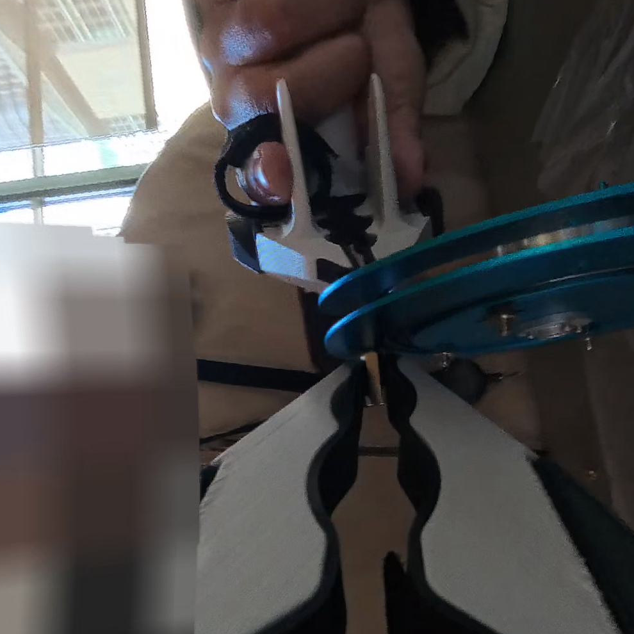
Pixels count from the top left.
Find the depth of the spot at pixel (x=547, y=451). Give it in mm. 294 mm
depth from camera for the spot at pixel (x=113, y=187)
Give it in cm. 230 cm
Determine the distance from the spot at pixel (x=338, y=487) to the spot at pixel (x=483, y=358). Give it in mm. 277 mm
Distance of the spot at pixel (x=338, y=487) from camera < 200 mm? yes
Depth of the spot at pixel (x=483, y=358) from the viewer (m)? 0.35 m
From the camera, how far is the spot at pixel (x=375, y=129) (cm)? 18 cm
